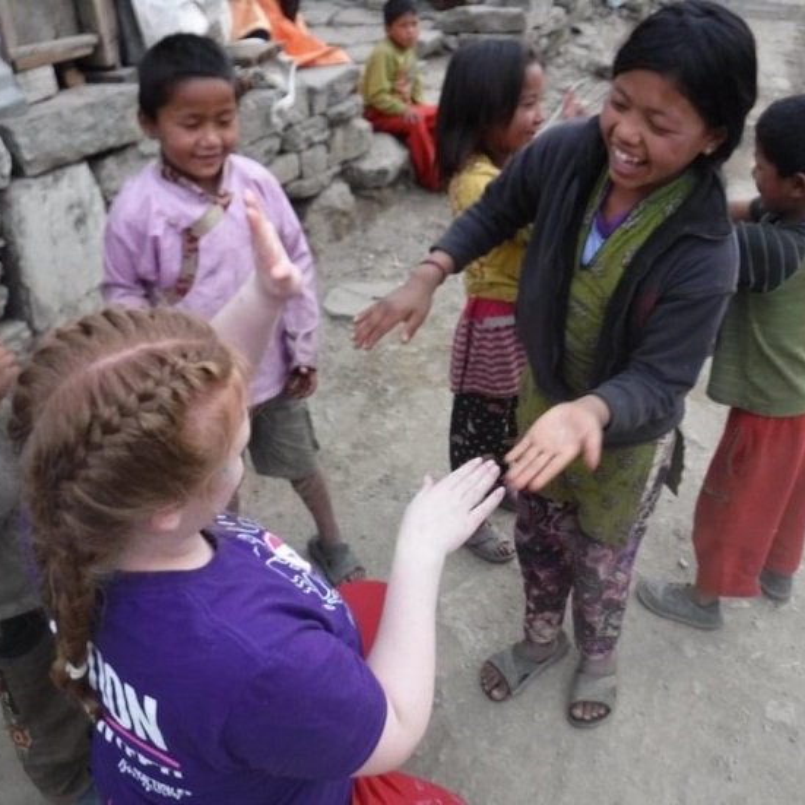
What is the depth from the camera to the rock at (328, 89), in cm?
486.3
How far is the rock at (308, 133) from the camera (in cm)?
471.1
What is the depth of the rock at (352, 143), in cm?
515.2
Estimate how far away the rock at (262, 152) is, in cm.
440.2
